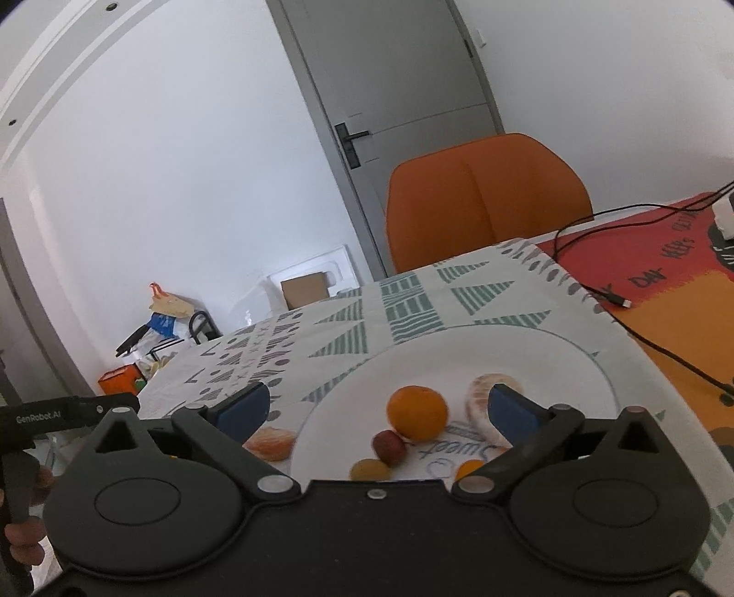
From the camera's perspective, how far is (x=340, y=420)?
0.245 metres

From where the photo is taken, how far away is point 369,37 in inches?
51.81

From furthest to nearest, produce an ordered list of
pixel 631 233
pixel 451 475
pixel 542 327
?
pixel 631 233 > pixel 542 327 > pixel 451 475

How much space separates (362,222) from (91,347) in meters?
2.356

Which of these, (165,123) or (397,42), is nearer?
(397,42)

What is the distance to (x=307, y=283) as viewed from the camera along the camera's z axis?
178.5 centimetres

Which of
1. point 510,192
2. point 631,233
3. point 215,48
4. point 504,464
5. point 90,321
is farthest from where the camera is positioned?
point 90,321

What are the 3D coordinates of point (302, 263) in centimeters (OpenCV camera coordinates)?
(-40.0, -21.4, 178.9)

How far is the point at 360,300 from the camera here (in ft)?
1.656

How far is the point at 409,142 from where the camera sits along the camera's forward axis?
1545 mm

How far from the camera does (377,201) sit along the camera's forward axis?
1663 mm

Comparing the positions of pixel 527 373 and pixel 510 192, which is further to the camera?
pixel 510 192

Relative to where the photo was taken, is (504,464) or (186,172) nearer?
(504,464)

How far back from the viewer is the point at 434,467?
0.678 ft

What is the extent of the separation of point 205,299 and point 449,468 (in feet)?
6.534

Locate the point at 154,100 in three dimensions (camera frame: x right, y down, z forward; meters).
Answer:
(-1.263, -1.153, 1.375)

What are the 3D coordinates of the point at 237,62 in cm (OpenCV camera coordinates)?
(-72.6, -124.8, 133.8)

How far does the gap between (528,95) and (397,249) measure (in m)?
1.020

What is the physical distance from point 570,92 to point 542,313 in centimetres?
98.3

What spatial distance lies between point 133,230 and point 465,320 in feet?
6.973

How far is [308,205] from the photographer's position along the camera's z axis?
1676mm

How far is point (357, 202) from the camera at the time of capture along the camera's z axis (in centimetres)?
166.6

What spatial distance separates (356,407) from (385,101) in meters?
1.609
